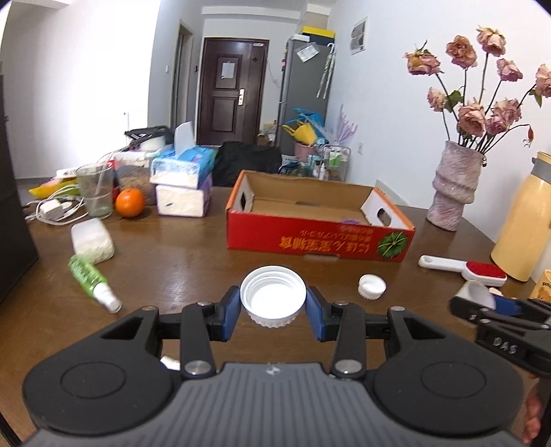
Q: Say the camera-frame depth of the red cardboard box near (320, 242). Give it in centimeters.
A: around 41.5 centimeters
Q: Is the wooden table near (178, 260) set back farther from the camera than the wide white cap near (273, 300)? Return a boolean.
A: true
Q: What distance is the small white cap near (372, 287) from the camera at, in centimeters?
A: around 34.8 centimeters
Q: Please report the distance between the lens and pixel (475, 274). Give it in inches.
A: around 15.0 inches
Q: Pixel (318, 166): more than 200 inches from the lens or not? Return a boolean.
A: false
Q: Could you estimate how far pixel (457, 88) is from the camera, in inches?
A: around 30.8 inches
